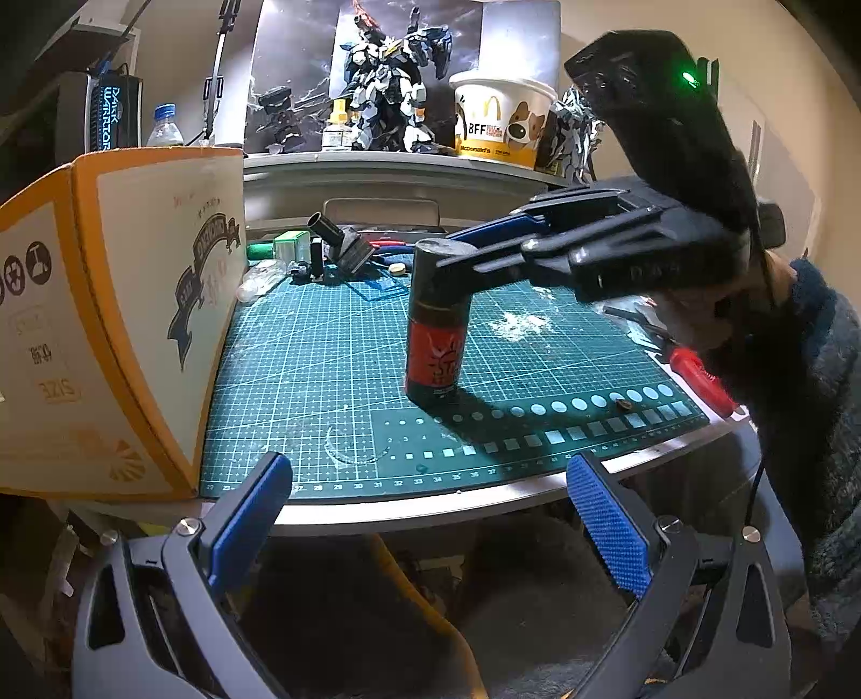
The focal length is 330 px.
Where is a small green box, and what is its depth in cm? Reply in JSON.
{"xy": [290, 245], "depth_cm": 34.0}
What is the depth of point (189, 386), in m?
0.147
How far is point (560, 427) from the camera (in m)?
0.199
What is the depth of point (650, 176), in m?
0.115
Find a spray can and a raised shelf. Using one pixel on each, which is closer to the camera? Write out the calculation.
Spray can: pixel (433, 344), depth ≈ 17.7 cm
Raised shelf: pixel (376, 161), depth ≈ 42.3 cm
Depths: 17.7 < 42.3
Answer: spray can
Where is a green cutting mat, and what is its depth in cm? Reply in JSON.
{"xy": [322, 376], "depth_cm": 21.9}
